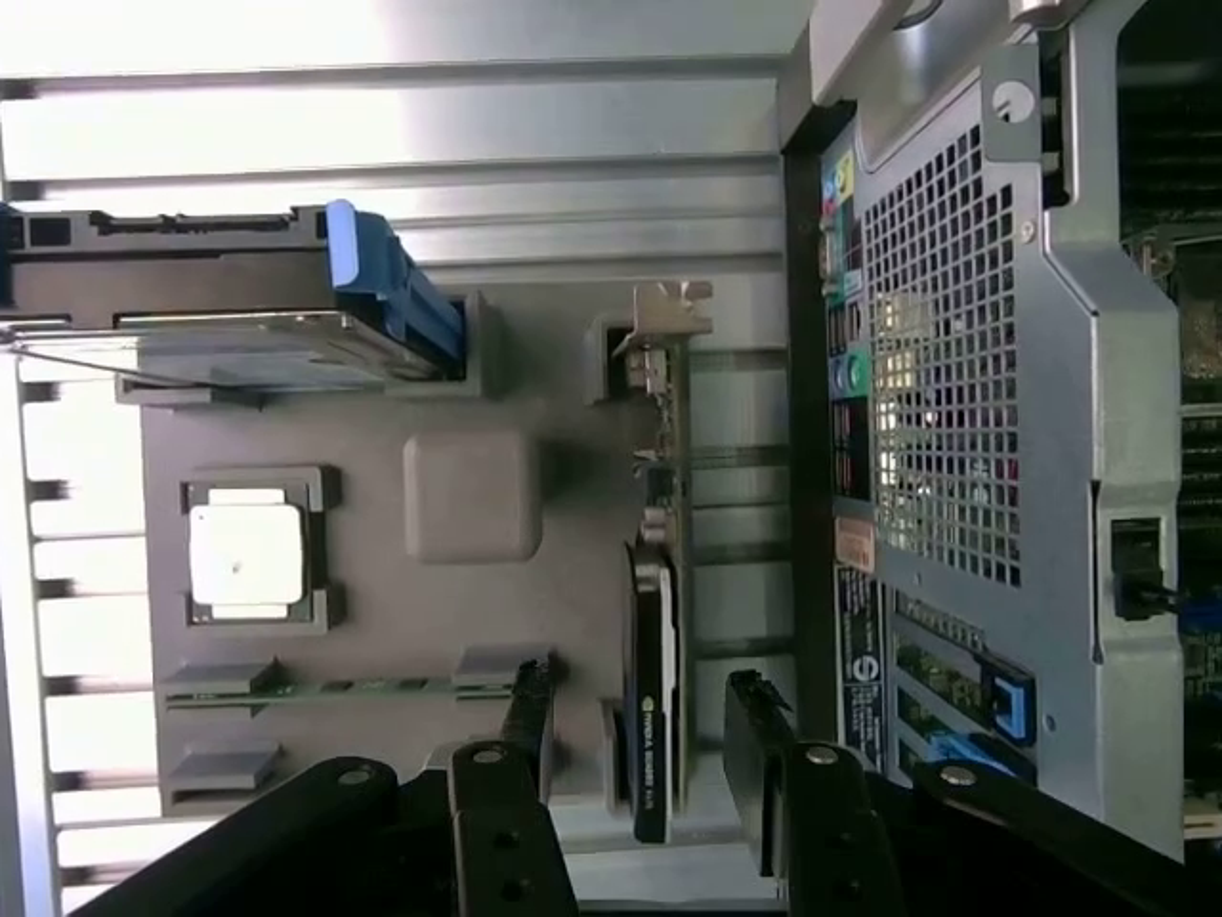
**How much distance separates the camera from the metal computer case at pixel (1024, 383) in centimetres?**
~16.4 cm

